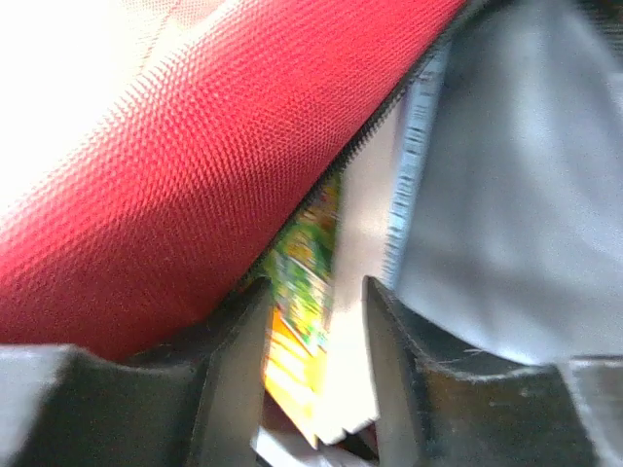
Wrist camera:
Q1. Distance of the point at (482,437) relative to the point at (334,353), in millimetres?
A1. Just about 152 mm.

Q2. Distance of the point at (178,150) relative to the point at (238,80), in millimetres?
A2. Just about 20 mm.

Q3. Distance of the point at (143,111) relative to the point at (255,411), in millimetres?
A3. Just about 96 mm.

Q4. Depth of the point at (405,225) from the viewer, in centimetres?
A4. Somewhere near 21.2 cm.

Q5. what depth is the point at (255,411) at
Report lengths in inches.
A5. The camera is 4.9 in from the point at (255,411).

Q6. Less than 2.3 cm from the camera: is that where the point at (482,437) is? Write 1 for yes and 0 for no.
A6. 0

